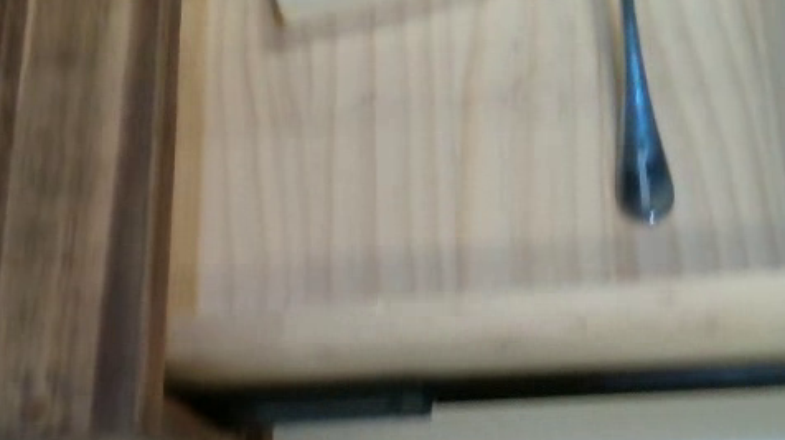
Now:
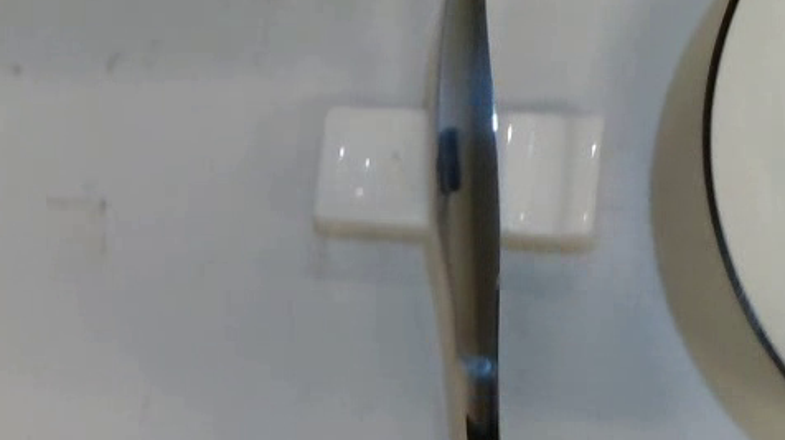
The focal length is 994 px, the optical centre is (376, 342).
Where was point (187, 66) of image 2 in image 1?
out of view
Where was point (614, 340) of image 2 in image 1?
out of view
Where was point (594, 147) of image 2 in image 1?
out of view
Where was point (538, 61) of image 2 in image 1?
out of view
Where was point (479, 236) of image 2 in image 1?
out of view
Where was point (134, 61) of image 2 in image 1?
out of view
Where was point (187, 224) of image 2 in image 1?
out of view
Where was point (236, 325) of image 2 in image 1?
out of view
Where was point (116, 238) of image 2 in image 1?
out of view
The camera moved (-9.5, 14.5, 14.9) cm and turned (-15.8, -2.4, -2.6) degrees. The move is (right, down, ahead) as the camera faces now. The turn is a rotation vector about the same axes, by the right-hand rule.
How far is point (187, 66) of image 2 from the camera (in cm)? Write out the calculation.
Same point in image 1: out of view, so can't triangulate
Depth ≈ 29.5 cm
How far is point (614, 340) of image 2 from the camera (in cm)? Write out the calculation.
Same point in image 1: out of view, so can't triangulate
Depth ≈ 26.1 cm
